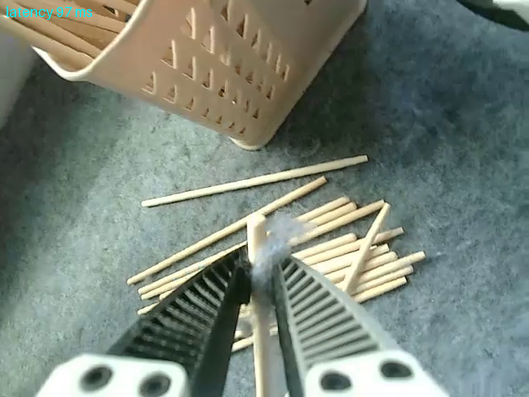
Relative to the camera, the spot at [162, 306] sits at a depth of 10.1 centimeters.
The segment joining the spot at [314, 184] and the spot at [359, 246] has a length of 5.2 centimeters.
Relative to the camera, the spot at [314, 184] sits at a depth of 26.1 centimeters.
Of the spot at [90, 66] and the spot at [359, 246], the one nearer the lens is the spot at [90, 66].
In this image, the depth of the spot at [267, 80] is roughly 23.2 centimeters.
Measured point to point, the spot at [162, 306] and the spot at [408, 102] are 20.6 centimeters apart.
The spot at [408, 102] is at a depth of 24.2 centimeters.
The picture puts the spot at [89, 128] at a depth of 36.0 centimeters.
